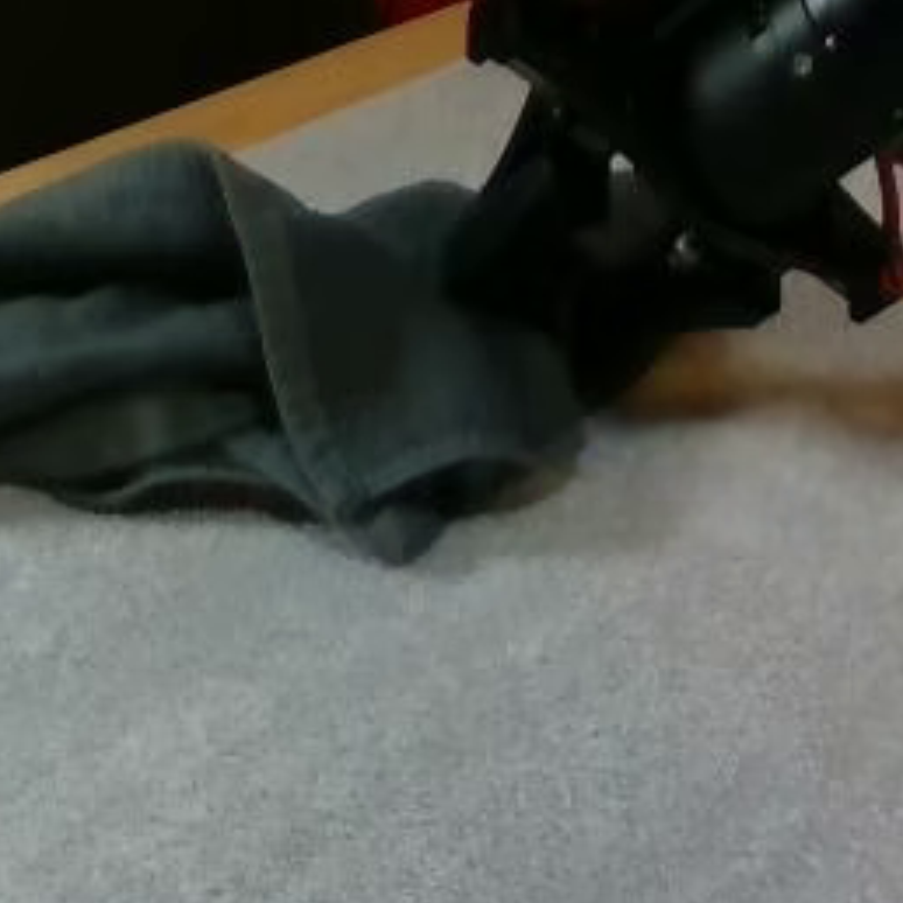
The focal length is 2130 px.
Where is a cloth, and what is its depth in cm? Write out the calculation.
Pixel: (155, 330)
Edges: (117, 508), (169, 144)
Apparent span = sqrt((169 - 117)**2 + (508 - 144)**2) = 368 px
Physical span ~ 11.2 cm
Distance from the camera = focal length * physical span / apparent span = 2130 * 11.2 / 368 = 64.8 cm
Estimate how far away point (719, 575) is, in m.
0.606
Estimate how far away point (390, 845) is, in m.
0.526
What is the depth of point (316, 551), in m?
0.626
